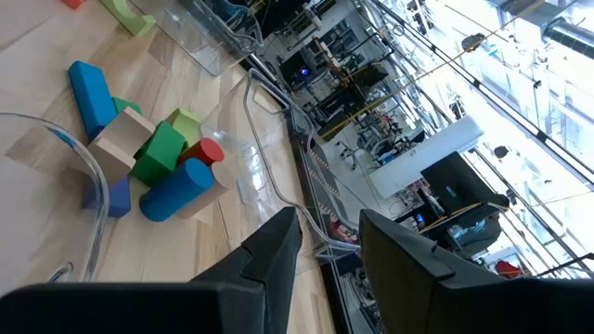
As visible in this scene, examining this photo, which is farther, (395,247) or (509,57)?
(509,57)

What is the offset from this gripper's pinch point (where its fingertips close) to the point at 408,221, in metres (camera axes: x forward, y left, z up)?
(3.332, -1.212, -0.586)

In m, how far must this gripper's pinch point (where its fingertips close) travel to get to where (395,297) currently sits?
0.04

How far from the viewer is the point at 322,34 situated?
466.3 centimetres

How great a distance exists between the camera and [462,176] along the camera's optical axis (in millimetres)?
2890

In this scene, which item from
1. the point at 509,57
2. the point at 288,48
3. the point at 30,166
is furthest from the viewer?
the point at 288,48

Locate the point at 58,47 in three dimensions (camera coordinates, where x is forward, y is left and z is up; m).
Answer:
(0.279, 0.232, 0.115)

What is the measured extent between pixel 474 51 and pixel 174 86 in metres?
4.66

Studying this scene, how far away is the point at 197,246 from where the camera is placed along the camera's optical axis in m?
0.29

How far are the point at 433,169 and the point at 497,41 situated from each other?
1.99 m

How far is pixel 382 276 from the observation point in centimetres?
8.6

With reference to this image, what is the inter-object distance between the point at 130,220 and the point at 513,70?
4.59 meters

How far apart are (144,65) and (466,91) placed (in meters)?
4.74

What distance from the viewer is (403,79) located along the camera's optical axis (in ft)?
14.81

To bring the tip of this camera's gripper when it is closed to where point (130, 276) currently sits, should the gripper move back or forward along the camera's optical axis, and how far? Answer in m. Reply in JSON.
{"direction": "forward", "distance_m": 0.110}

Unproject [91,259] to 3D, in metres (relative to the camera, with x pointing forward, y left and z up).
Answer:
(0.199, 0.142, -0.061)

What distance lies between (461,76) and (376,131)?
141.9 cm

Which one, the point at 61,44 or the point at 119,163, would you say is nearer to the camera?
the point at 119,163

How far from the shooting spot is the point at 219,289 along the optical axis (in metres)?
0.04

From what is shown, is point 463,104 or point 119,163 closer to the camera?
point 119,163

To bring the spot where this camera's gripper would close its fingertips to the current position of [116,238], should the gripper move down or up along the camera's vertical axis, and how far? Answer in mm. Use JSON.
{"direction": "down", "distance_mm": 35}

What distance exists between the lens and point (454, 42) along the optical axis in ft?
14.03

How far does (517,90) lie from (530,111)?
31.9 centimetres

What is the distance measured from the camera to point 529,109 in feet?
12.43

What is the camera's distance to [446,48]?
14.204 feet

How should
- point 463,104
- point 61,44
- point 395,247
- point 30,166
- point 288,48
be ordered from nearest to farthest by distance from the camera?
1. point 395,247
2. point 30,166
3. point 61,44
4. point 463,104
5. point 288,48

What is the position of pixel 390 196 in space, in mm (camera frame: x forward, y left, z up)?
(4406, -1289, -403)
